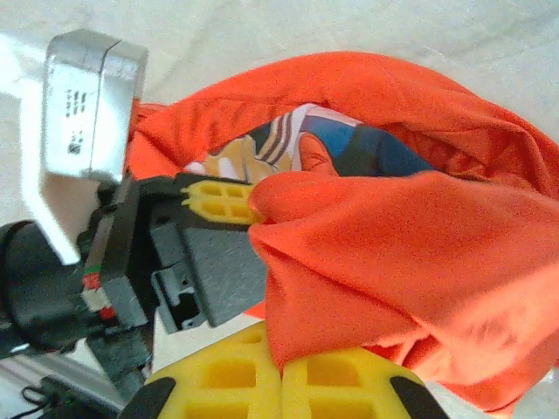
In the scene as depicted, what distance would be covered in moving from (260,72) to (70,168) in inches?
8.56

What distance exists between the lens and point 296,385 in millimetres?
61

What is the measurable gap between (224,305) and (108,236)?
0.197 feet

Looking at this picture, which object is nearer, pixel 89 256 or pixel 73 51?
pixel 73 51

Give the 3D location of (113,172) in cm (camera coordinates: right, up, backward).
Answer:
(-5.3, 1.3, -11.2)

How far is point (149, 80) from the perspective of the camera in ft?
1.198

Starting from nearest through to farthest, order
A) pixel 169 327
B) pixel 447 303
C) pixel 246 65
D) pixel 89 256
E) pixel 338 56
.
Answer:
pixel 447 303
pixel 89 256
pixel 169 327
pixel 338 56
pixel 246 65

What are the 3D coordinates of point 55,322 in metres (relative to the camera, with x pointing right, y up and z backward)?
(-0.088, -0.045, -0.135)

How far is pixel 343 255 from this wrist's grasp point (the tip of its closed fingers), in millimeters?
29

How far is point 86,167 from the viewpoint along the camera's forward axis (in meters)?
0.110

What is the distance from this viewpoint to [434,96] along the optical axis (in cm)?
21.4

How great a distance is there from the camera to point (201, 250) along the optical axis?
139 mm

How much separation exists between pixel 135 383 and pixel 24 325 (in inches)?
1.95

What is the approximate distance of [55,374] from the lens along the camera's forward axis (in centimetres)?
53.3

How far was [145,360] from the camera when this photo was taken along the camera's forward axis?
126 mm

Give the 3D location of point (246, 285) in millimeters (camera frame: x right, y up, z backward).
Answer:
(-13, -33, -152)

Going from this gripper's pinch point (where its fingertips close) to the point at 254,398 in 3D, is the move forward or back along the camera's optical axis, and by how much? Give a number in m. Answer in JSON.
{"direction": "back", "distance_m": 0.035}

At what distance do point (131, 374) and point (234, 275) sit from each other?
0.054 meters

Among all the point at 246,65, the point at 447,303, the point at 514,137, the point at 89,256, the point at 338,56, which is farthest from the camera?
the point at 246,65

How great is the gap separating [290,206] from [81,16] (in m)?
0.446

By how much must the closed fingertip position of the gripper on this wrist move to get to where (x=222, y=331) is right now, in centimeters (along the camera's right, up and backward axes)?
(-5.7, -9.0, -26.2)

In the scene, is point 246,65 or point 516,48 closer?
point 516,48

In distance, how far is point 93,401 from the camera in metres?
0.488

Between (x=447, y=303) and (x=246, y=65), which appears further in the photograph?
(x=246, y=65)

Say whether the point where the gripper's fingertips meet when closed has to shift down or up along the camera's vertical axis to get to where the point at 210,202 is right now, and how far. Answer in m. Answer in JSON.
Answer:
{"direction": "up", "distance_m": 0.039}

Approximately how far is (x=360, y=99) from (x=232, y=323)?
24.2 cm

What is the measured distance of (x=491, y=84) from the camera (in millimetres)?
219
